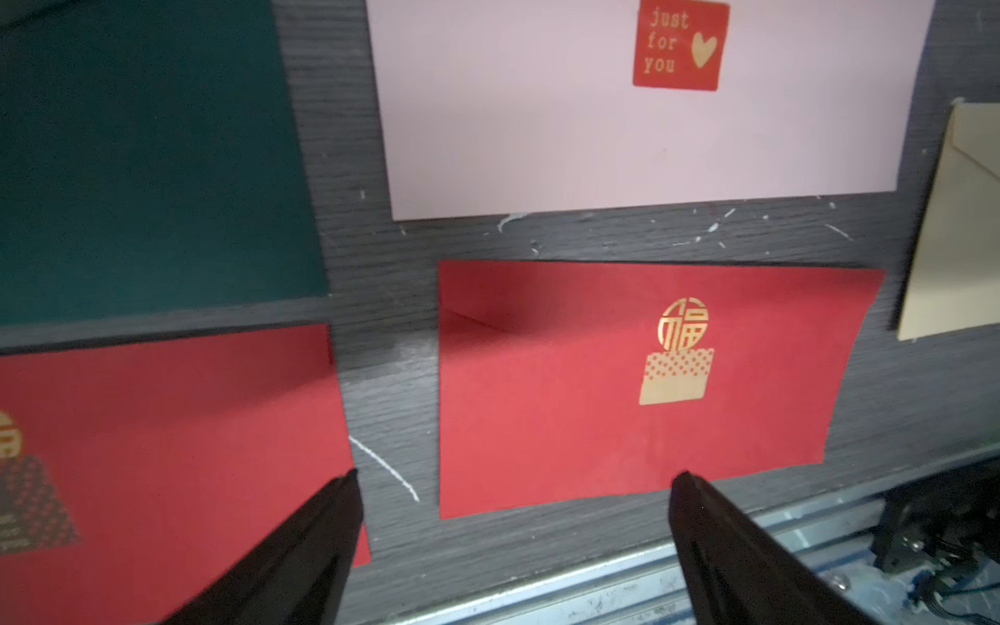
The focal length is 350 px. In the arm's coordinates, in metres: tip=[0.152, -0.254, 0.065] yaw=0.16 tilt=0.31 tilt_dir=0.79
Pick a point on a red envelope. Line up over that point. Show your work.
Red envelope: pixel (620, 376)
Where the gripper would land: (475, 393)
Error right in the image ≈ 0.067 m
Error up in the image ≈ -0.001 m
Image right, in the arm's axes = (cos(yaw), sin(yaw)) = (cos(0.16), sin(0.16)) = (0.987, 0.159)
Image up, in the arm's axes = (-sin(yaw), cos(yaw)) = (-0.159, 0.987)
Move = error right × image right + error up × image up = 0.067 × (0.987, 0.159) + (-0.001) × (-0.159, 0.987) = (0.066, 0.010) m
Target = tip + move = (0.152, -0.254) + (0.066, 0.010) = (0.218, -0.244) m
Distance to move = √(0.066² + 0.010²) = 0.067 m
Already lined up (within 0.02 m)? 0.067 ≥ 0.02, so no
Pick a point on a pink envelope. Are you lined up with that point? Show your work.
Pink envelope: pixel (522, 124)
Where the gripper would land: (475, 393)
Error right in the image ≈ 0.020 m
Error up in the image ≈ 0.096 m
Image right, in the arm's axes = (cos(yaw), sin(yaw)) = (cos(0.16), sin(0.16)) = (0.987, 0.159)
Image up, in the arm's axes = (-sin(yaw), cos(yaw)) = (-0.159, 0.987)
Move = error right × image right + error up × image up = 0.020 × (0.987, 0.159) + 0.096 × (-0.159, 0.987) = (0.004, 0.098) m
Target = tip + move = (0.152, -0.254) + (0.004, 0.098) = (0.156, -0.156) m
Distance to move = √(0.004² + 0.098²) = 0.098 m
Lined up (within 0.02 m)? 0.098 ≥ 0.02, so no
